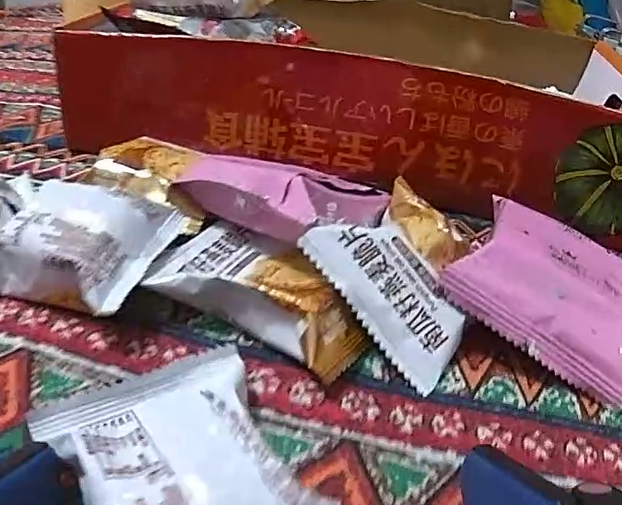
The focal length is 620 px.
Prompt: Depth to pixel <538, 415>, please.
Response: 7.2in

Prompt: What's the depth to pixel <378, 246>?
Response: 7.9in

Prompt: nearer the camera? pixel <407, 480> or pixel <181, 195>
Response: pixel <407, 480>

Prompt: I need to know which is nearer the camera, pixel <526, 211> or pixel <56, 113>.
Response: pixel <526, 211>

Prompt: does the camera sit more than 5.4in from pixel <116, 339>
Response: yep

